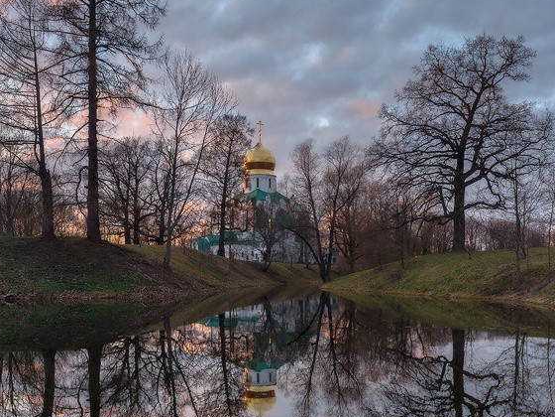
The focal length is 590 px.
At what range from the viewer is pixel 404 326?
21232 mm

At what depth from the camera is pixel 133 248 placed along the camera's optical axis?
3933 cm

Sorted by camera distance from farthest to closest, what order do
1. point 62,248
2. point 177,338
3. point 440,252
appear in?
point 440,252 → point 62,248 → point 177,338

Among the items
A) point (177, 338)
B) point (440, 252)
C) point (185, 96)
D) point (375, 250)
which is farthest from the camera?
point (375, 250)

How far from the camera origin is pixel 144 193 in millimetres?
56722

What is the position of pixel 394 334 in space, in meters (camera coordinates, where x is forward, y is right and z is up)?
(18.86, 3.80, -4.14)

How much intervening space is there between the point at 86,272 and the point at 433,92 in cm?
2468

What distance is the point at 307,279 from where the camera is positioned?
77.8m

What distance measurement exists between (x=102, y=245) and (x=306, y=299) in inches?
653

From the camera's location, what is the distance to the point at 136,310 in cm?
2473

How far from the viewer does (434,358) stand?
1363cm

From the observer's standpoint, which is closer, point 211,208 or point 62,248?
point 62,248

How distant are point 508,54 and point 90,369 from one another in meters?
34.3

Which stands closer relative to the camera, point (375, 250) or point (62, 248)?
point (62, 248)

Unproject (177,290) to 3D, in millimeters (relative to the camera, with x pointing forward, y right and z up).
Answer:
(34517, -5959, -4975)

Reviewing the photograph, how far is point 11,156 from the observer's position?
29.9 m

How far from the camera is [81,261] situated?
2929cm

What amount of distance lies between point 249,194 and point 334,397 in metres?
68.4

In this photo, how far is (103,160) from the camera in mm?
49775

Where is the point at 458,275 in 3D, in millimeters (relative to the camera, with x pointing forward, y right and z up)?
(39615, 12124, -4667)

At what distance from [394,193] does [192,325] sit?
25.8 meters

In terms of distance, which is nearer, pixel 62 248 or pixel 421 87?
pixel 62 248

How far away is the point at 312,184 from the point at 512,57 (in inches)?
1078
